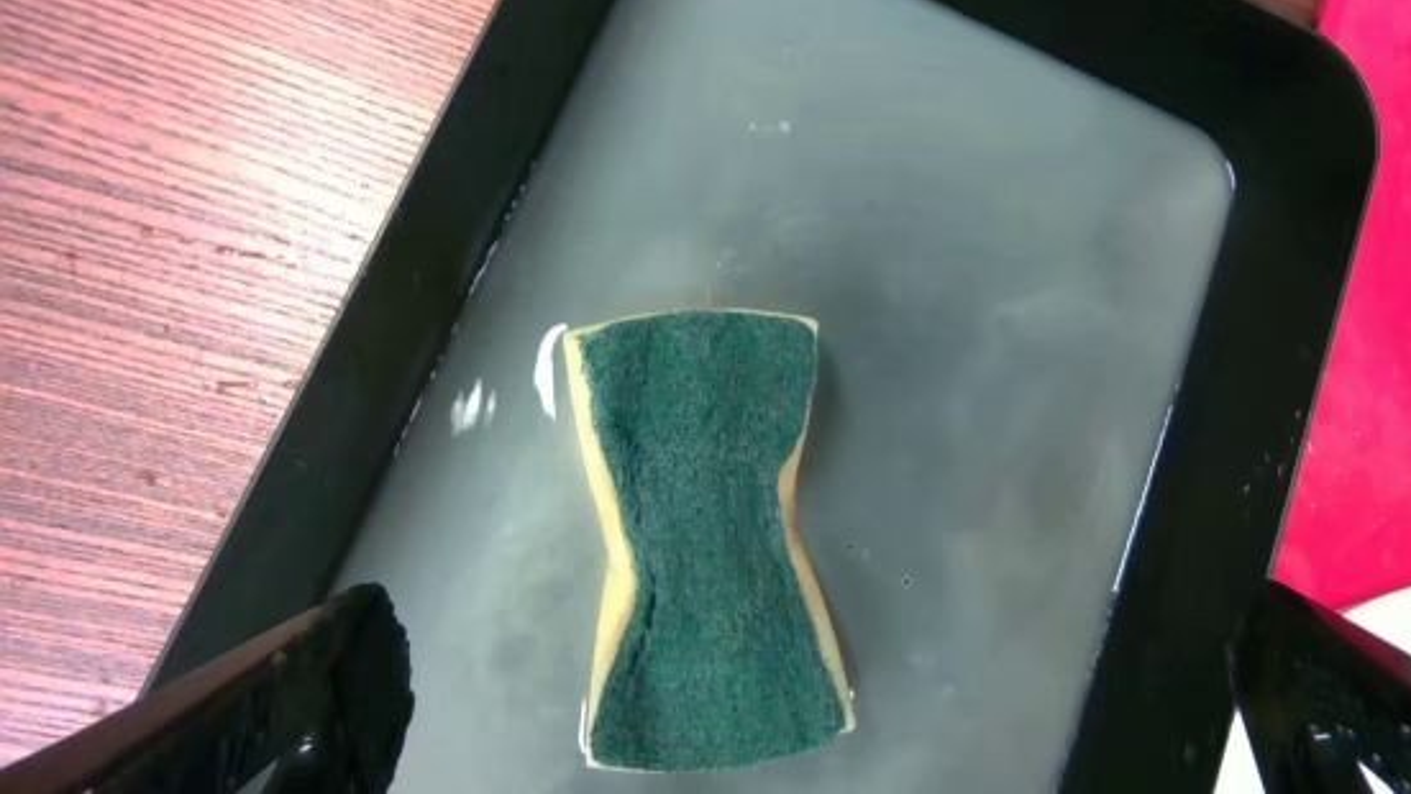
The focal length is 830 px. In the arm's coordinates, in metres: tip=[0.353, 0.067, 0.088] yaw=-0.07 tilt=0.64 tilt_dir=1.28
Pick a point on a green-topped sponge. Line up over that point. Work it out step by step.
Green-topped sponge: at (705, 541)
Spot straight below the gripper: (757, 561)
Error right in the picture ≈ -0.011 m
Error up in the picture ≈ 0.003 m
Picture right, in the arm's axes = (cos(yaw), sin(yaw)) = (cos(-0.07), sin(-0.07)) = (0.998, -0.070)
Picture up, in the arm's axes = (-sin(yaw), cos(yaw)) = (0.070, 0.998)
Move = error right · picture right + error up · picture up = -0.011 · (0.998, -0.070) + 0.003 · (0.070, 0.998) = (-0.011, 0.004) m
Goal = tip + move = (0.353, 0.067) + (-0.011, 0.004) = (0.342, 0.071) m
Distance to move = √((-0.011)² + 0.004²) = 0.012 m
Already lined up (within 0.02 m)? 0.012 < 0.02, so yes
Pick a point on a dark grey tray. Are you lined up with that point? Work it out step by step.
Dark grey tray: at (1281, 334)
Spot straight below the gripper: (757, 561)
Error right in the picture ≈ 0.120 m
Error up in the picture ≈ 0.050 m
Picture right, in the arm's axes = (cos(yaw), sin(yaw)) = (cos(-0.07), sin(-0.07)) = (0.998, -0.070)
Picture up, in the arm's axes = (-sin(yaw), cos(yaw)) = (0.070, 0.998)
Move = error right · picture right + error up · picture up = 0.120 · (0.998, -0.070) + 0.050 · (0.070, 0.998) = (0.123, 0.041) m
Goal = tip + move = (0.353, 0.067) + (0.123, 0.041) = (0.476, 0.108) m
Distance to move = √(0.123² + 0.041²) = 0.130 m
Lined up (within 0.02 m)? 0.130 ≥ 0.02, so no
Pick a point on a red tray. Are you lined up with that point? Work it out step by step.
Red tray: at (1409, 26)
Spot straight below the gripper: (757, 561)
Error right in the picture ≈ 0.192 m
Error up in the picture ≈ 0.150 m
Picture right, in the arm's axes = (cos(yaw), sin(yaw)) = (cos(-0.07), sin(-0.07)) = (0.998, -0.070)
Picture up, in the arm's axes = (-sin(yaw), cos(yaw)) = (0.070, 0.998)
Move = error right · picture right + error up · picture up = 0.192 · (0.998, -0.070) + 0.150 · (0.070, 0.998) = (0.202, 0.136) m
Goal = tip + move = (0.353, 0.067) + (0.202, 0.136) = (0.555, 0.203) m
Distance to move = √(0.202² + 0.136²) = 0.244 m
Lined up (within 0.02 m)? 0.244 ≥ 0.02, so no
